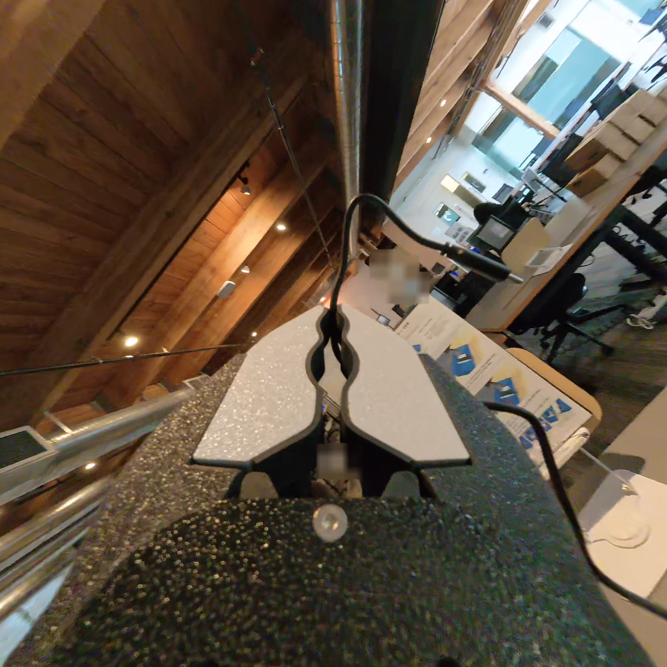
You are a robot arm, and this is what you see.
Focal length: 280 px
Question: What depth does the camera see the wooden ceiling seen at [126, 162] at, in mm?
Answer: 1985

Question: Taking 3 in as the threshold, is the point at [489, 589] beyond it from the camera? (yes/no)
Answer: no

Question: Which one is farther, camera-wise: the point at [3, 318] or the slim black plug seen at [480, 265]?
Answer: point at [3, 318]

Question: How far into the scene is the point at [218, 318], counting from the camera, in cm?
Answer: 484.0

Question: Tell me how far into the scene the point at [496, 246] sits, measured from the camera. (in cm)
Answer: 279.7

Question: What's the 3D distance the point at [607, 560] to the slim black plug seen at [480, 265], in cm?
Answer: 79.4

